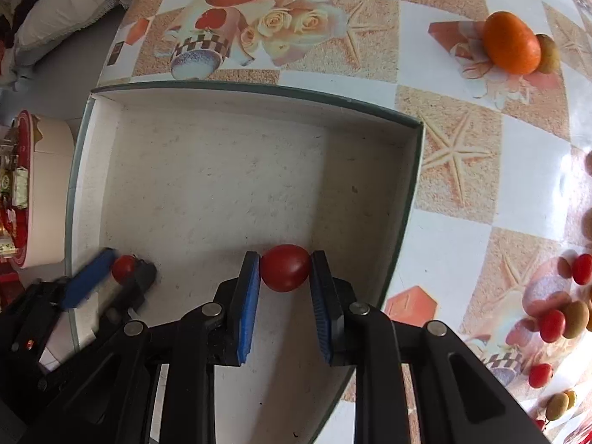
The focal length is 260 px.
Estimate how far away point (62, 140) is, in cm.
84.6
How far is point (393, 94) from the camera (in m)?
0.122
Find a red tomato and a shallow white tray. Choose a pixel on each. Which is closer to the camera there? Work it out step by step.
Red tomato: pixel (286, 264), depth ≈ 11.2 cm
Shallow white tray: pixel (187, 178), depth ≈ 15.1 cm
Depths: 11.2 < 15.1
Closer to the camera: red tomato
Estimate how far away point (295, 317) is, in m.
0.131
